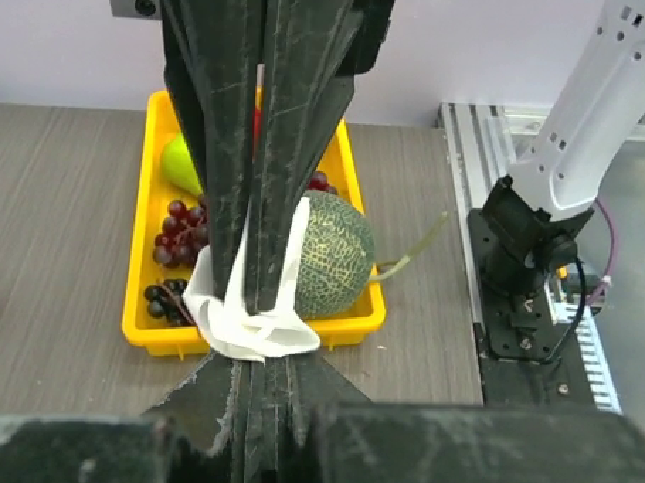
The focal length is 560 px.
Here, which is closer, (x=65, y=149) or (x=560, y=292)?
(x=560, y=292)

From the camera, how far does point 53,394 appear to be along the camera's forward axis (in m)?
0.517

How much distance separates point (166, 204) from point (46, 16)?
12.75 inches

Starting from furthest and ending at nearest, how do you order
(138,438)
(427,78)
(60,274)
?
(427,78) → (60,274) → (138,438)

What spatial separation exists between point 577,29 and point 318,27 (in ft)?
2.503

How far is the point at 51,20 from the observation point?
73.1 centimetres

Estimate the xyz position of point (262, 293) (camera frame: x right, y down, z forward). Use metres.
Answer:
(-0.013, 0.011, 0.117)

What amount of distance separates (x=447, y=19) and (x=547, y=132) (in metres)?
0.326

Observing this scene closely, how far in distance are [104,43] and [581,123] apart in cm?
62.2

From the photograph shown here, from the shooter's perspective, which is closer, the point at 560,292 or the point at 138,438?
the point at 138,438

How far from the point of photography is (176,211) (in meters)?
0.607

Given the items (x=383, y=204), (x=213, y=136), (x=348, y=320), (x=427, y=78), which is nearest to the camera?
(x=213, y=136)

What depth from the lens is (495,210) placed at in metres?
0.547

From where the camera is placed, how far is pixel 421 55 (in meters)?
0.779

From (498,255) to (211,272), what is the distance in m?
0.523

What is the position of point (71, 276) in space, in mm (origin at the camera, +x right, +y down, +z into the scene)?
(-282, 40, 604)

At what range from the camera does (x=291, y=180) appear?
0.112 m

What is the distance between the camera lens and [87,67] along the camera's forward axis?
0.786 m

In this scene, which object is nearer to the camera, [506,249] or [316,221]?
[316,221]

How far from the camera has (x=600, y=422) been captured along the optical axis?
36 millimetres

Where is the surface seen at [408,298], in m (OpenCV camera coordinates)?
(0.094, 0.062, 0.618)

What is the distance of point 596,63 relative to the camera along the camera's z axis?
1.378ft

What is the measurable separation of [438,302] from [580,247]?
7.74 inches
